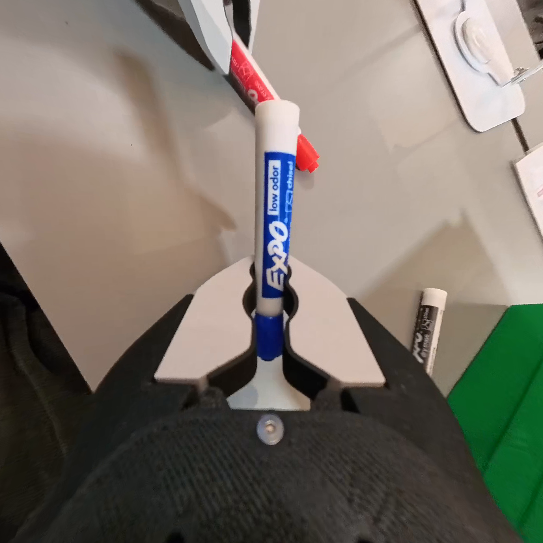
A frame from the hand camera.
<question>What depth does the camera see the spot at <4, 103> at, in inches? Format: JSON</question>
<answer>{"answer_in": 5.1}</answer>
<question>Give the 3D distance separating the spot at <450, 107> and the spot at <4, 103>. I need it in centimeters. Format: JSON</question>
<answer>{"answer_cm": 42.4}</answer>
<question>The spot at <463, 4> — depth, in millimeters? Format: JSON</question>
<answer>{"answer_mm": 316}</answer>
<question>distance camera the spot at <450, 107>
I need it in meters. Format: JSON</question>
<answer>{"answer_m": 0.287}</answer>
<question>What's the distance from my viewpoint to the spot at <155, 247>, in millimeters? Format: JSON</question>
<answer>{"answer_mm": 151}</answer>
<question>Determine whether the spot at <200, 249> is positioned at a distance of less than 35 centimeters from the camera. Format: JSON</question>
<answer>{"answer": true}</answer>
